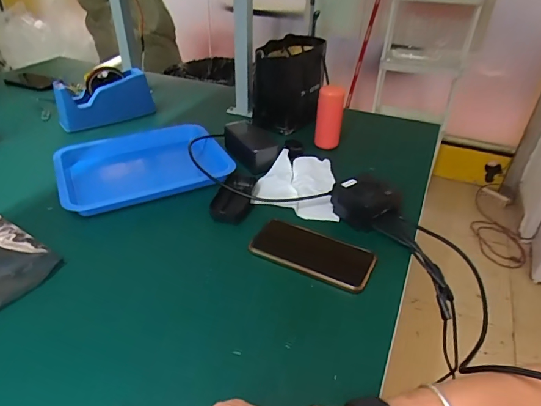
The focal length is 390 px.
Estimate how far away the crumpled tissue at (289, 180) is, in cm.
65.4
